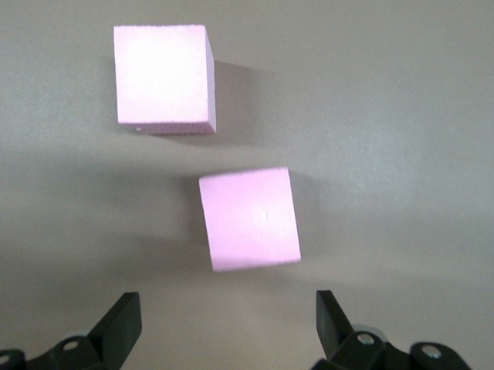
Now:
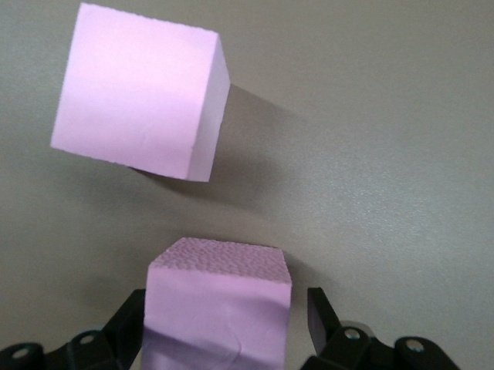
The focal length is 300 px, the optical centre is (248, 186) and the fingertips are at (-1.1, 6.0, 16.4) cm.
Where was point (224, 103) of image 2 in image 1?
[213, 74]
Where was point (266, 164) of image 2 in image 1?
[252, 109]
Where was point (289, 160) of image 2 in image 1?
[267, 103]
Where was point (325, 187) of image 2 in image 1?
[297, 115]
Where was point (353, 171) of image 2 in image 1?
[314, 100]
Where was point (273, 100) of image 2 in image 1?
[246, 64]
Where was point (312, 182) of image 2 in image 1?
[287, 114]
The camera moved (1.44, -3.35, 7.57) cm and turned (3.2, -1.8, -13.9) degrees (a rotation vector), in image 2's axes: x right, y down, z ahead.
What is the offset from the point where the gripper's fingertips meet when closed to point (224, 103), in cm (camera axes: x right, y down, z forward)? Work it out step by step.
Match in image 1: (213, 74)
Lens distortion: small
Corrected for the turn = (213, 74) rotated by (-3.2, 1.8, 13.9) degrees = (248, 89)
Disparity in x = 248 − 224 = 24 px
Pixels from centre = 248 − 248 = 0 px
Depth = (focal length × move right − pixels from centre × move ahead) / disparity = (300 × 1.44 − 0 × 7.57) / 24 = (432 − 0) / 24 = 432 / 24 = 18.0 cm
Right of the camera = (x − centre x) × depth / focal length = (224 − 248) × 18.0 / 300 = -1.4 cm
Down from the camera = (y − centre y) × depth / focal length = (103 − 186) × 18.0 / 300 = -5.0 cm
Offset = (right, down, depth) − fingertips = (-1.4, -5.0, 18.0) − (-1.1, 6.0, 16.4) = (-0.3, -11.0, 1.6) cm
Between the fingers? no
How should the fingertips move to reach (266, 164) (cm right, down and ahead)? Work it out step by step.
Match in image 1: (252, 109)
Lens distortion: small
Corrected for the turn = (252, 109) rotated by (-3.2, 1.8, 13.9) degrees = (277, 131)
Disparity in y = 131 − 164 = -33 px
Pixels from centre = 131 − 186 = -55 px
Depth = (focal length × move down − pixels from centre × move ahead) / disparity = (300 × (-3.35) − (-55) × 7.57) / (-33) = (-1005 − (-416.35)) / (-33) = -588.65 / (-33) = 17.8 cm
Right of the camera = (x − centre x) × depth / focal length = (266 − 248) × 17.8 / 300 = 1.1 cm
Down from the camera = (y − centre y) × depth / focal length = (164 − 186) × 17.8 / 300 = -1.3 cm
Offset = (right, down, depth) − fingertips = (1.1, -1.3, 17.8) − (-1.1, 6.0, 16.4) = (2.2, -7.3, 1.4) cm
Between the fingers? no
